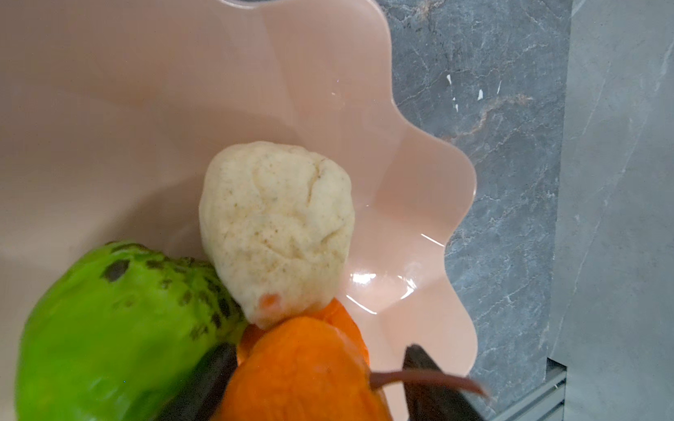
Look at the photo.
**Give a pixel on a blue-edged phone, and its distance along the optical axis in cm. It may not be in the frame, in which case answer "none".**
none

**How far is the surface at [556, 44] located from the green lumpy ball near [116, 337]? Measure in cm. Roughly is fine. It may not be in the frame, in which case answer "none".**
~48 cm

